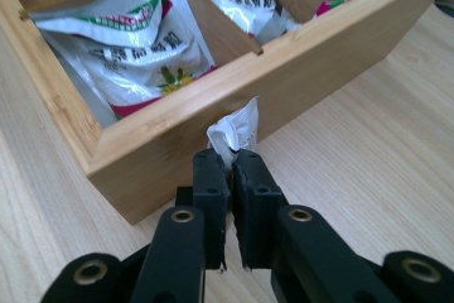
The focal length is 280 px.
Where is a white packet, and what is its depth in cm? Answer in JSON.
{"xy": [128, 29], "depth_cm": 12.5}
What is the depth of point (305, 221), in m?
0.066
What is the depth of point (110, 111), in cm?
12.4
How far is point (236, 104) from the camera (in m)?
0.103
